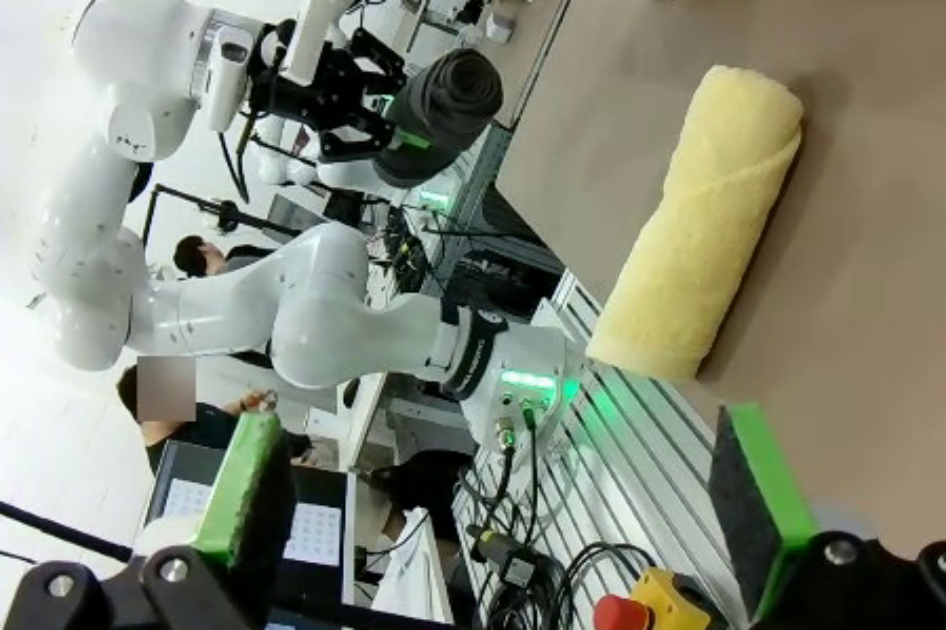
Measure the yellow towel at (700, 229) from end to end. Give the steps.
Real size ≈ 21.2 cm
Opposite edges: (640, 372), (764, 77)
Apparent size = √((764 - 640)² + (372 - 77)²) = 320 px
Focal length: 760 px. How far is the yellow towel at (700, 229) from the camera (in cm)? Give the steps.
Distance from the camera = focal length · real size / apparent size = 760 · 21.2 / 320 = 50.4 cm
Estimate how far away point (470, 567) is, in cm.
105.4
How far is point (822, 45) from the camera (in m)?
0.514
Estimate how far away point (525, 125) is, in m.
1.140
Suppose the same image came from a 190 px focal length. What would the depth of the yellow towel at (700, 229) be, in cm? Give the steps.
Distance from the camera = focal length · real size / apparent size = 190 · 21.2 / 320 = 12.6 cm
